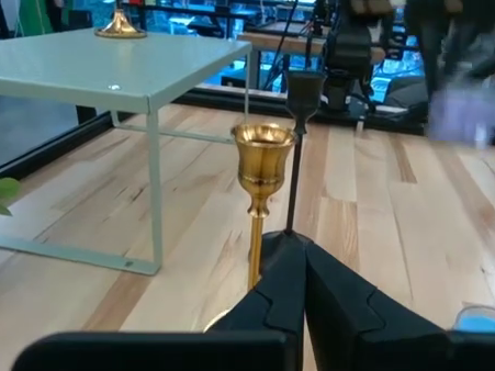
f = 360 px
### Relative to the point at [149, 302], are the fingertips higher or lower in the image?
Higher.

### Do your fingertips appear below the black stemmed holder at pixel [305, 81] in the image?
Yes.

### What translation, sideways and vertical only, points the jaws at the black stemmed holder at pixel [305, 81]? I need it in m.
Right by 0.014 m / up by 0.049 m.

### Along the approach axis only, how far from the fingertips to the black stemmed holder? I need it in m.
0.177 m.

